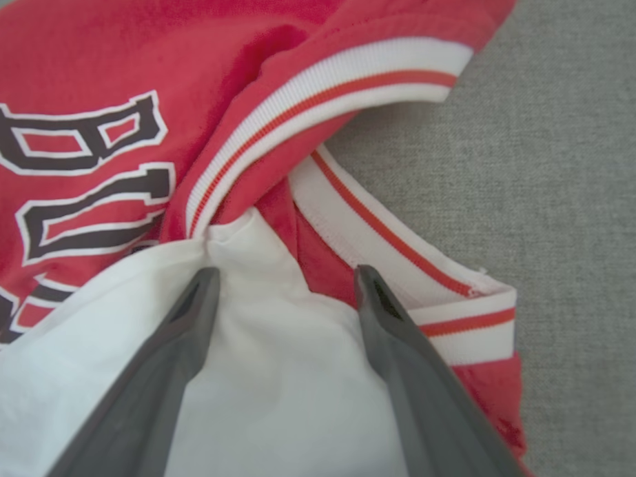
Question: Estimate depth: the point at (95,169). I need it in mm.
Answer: 117 mm.

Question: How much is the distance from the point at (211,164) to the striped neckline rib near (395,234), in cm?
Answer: 6 cm.

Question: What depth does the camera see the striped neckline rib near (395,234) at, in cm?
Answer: 11 cm.

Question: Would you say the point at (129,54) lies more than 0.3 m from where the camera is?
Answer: No.

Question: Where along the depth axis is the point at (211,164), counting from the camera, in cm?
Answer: 11 cm.

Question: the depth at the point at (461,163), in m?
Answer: 0.12 m.

